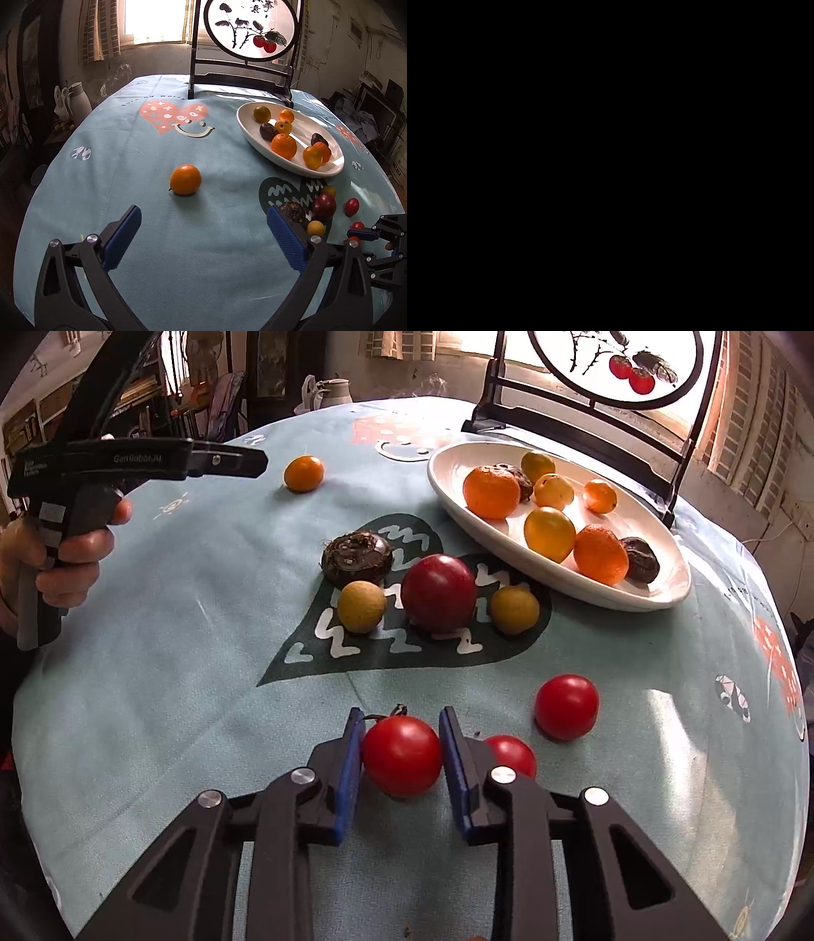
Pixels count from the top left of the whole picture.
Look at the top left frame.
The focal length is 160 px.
A grasp on the lone orange fruit seen at x=186, y=179 requires a jaw opening of about 0.038m.
